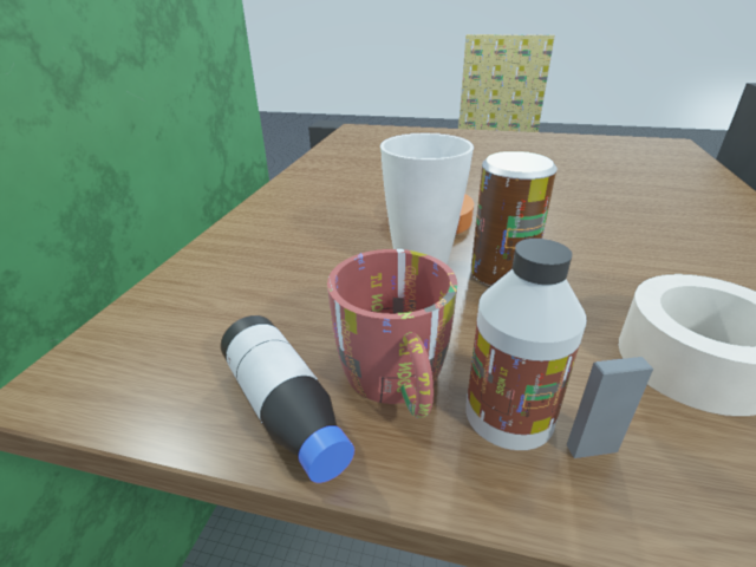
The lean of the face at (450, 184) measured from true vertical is 5°.
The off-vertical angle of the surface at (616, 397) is 0°.
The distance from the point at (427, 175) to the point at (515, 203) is 84 millimeters.
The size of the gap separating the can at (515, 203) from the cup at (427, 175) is 11 millimeters.
